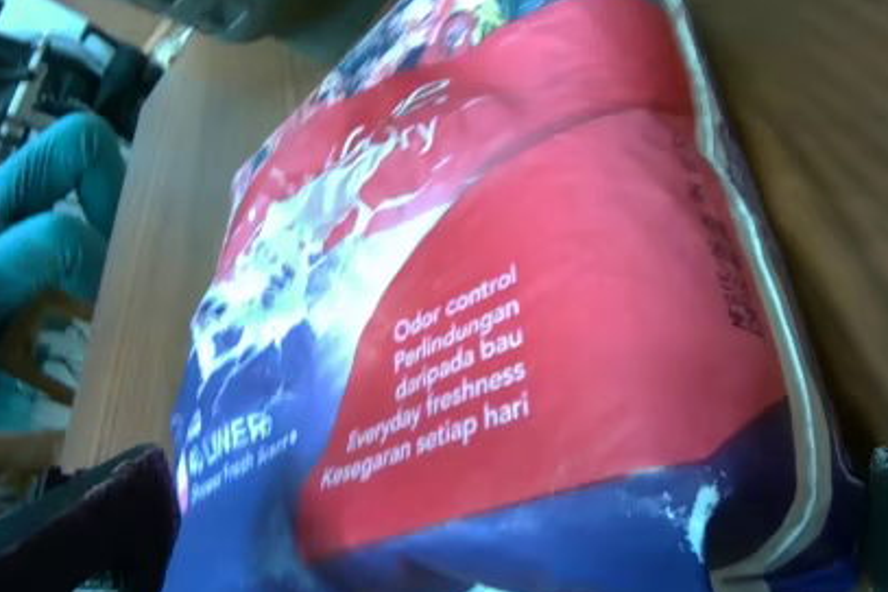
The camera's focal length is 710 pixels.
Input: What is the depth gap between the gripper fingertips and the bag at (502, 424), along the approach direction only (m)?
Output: 0.005 m
